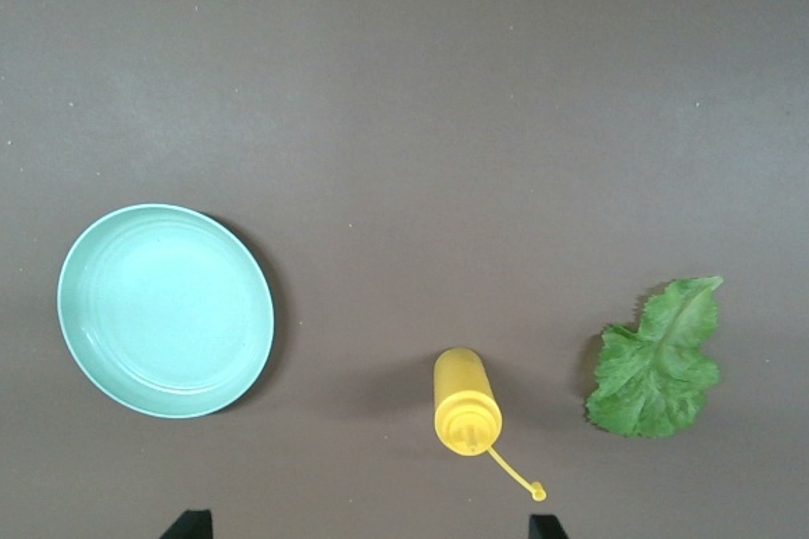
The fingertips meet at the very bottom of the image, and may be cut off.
Q: Does the direction the gripper faces take it within 3 centimetres of the yellow squeeze bottle? Write 1 for yes and 0 for no.
A: 0
Q: does the gripper need to shift right to line up with the leaf
Write 1 for yes and 0 for no.
A: 1
Q: Does reaching the mint-green plate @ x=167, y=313 mean moving the hand left or right? Reply in plain English.
A: Left, judging by the image.
Q: Question for the scene: gripper goes 20 centimetres ahead in its facing direction — is the mint-green plate still beyond it? Write 1 for yes and 0 for no.
A: 1
Q: What is the forward (approach-axis) distance from the jaw tips to the yellow squeeze bottle? Measure in cm. Reply in plain English.
A: That'd be 20.4 centimetres.
